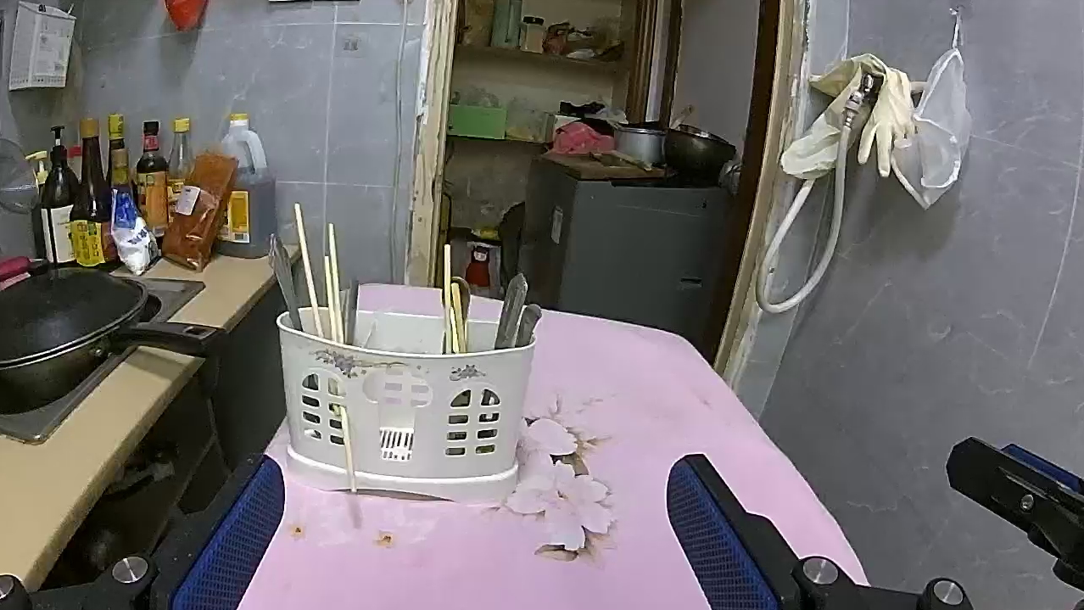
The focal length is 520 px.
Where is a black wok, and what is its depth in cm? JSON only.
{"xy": [45, 331], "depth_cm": 47.2}
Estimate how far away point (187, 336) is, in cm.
45.2
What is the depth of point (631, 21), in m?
1.90
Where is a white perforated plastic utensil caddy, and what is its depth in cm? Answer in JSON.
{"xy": [432, 422], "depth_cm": 36.0}
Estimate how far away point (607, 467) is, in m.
0.44
